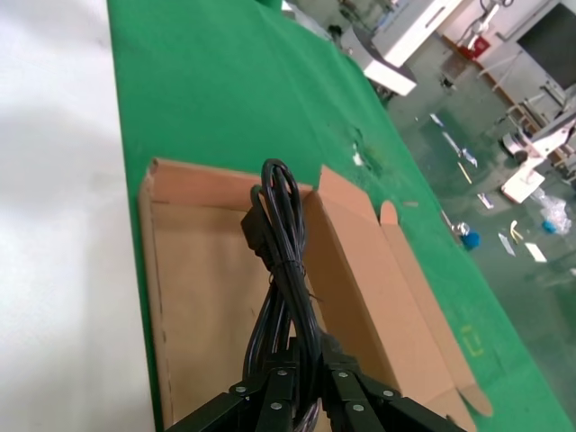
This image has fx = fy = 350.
How far into the scene is the cardboard floor near x=199, y=298, counting from the camera in feet? Answer: 1.0 ft.
How far from pixel x=94, y=372 is the cardboard floor near x=199, y=298 in feet? Answer: 0.3 ft.
How far off is pixel x=94, y=372 from whoever took this picture in feet? Answer: 0.7 ft.
How far is pixel x=543, y=323 from me, looking through this camera in feet? Answer: 8.0 ft.
What's the z-distance of pixel x=150, y=16 from the camera in feet? Answer: 1.6 ft.
Is pixel x=257, y=172 set back farther from the camera than pixel x=477, y=238? (yes/no) Answer: No.
Please tell me the depth of pixel x=414, y=138 as seen from the camera. Give it in feet. Answer: 9.8 ft.
Is it more than 40 ft from the camera to pixel x=434, y=74? (yes/no) Answer: No.
